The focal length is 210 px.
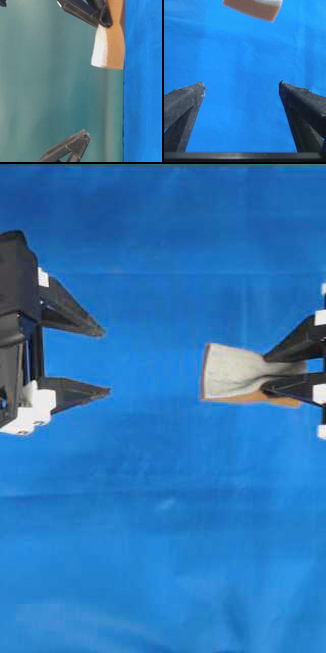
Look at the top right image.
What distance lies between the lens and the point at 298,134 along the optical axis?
130 millimetres

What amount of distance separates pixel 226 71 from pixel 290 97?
21.7cm

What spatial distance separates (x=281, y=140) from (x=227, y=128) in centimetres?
8.1

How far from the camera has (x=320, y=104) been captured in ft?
0.360

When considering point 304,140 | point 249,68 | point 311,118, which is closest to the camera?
point 311,118

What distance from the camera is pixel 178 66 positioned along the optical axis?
33.9 centimetres

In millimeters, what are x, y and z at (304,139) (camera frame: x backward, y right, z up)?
(-127, 35, -34)

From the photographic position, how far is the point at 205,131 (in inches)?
12.22

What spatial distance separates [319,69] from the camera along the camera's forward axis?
1.194 ft

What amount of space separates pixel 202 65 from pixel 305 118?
25.3cm

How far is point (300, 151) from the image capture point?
0.125 meters

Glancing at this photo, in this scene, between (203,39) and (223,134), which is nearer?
(223,134)

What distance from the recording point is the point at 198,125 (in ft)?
1.024

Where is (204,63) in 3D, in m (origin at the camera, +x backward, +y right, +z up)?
(-0.345, -0.066, 0.028)

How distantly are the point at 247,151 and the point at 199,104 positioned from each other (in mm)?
178

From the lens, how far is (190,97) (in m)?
0.134

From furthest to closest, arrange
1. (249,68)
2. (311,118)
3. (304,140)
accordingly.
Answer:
(249,68) > (304,140) > (311,118)

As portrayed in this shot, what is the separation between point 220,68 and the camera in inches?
13.62

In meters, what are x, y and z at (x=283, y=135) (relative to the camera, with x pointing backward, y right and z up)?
(-0.321, 0.057, -0.081)

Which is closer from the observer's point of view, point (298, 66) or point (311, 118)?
point (311, 118)

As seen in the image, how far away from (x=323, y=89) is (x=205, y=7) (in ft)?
0.815

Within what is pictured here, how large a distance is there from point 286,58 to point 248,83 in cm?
8.0
